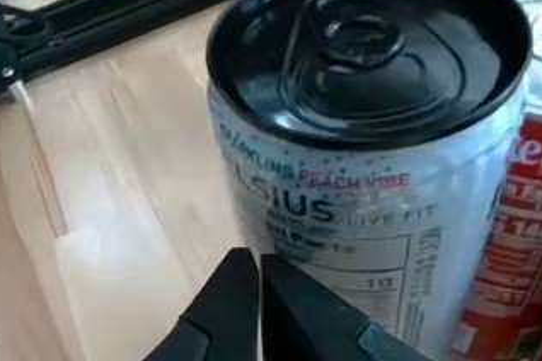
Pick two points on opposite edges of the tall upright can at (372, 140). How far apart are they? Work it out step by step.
Actual span: about 5.6 cm
Opposite edges: (209, 90), (503, 181)
Apparent span = sqrt((503 - 209)^2 + (181 - 90)^2) = 308 px
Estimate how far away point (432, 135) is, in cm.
8.5
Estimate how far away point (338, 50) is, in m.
0.100
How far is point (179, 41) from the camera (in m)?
0.458
